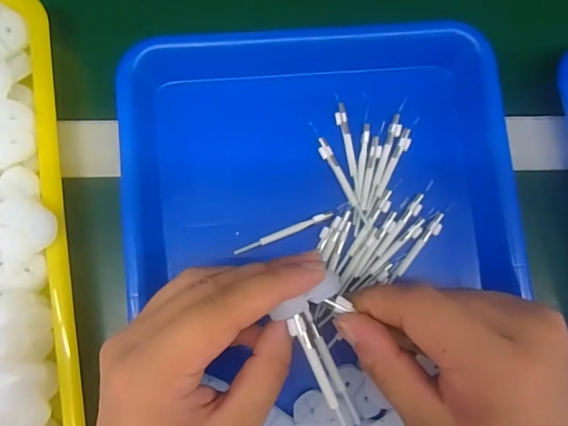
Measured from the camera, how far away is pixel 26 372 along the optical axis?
0.795ft

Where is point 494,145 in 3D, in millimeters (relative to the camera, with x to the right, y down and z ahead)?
(139, -44, 286)

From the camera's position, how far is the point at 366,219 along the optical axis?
293 mm

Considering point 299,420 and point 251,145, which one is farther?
point 251,145

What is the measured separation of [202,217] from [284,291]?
12.3cm

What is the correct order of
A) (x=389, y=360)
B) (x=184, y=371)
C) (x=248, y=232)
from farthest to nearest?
(x=248, y=232) > (x=389, y=360) > (x=184, y=371)

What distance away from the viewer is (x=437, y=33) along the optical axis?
0.297 m

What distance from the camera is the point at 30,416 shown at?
242mm

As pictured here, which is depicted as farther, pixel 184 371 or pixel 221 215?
pixel 221 215

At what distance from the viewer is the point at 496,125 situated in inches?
11.32

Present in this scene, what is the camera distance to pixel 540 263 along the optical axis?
12.86 inches

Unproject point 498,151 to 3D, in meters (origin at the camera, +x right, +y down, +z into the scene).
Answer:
(0.141, -0.040, 0.285)

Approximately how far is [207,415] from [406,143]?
21.7 centimetres

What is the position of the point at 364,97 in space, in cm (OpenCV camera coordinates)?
(5.7, -8.1, 30.8)

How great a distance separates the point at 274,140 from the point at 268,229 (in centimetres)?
6.2

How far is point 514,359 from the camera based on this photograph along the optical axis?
16.5cm

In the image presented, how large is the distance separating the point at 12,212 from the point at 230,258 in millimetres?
134

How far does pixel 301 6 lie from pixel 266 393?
33.41 inches

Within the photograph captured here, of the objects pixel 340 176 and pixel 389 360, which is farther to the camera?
pixel 340 176

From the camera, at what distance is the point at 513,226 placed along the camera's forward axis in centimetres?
27.5

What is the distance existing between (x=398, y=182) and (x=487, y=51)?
102 millimetres

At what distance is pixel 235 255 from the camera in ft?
0.941

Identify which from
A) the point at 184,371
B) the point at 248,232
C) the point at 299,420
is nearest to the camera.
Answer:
the point at 184,371
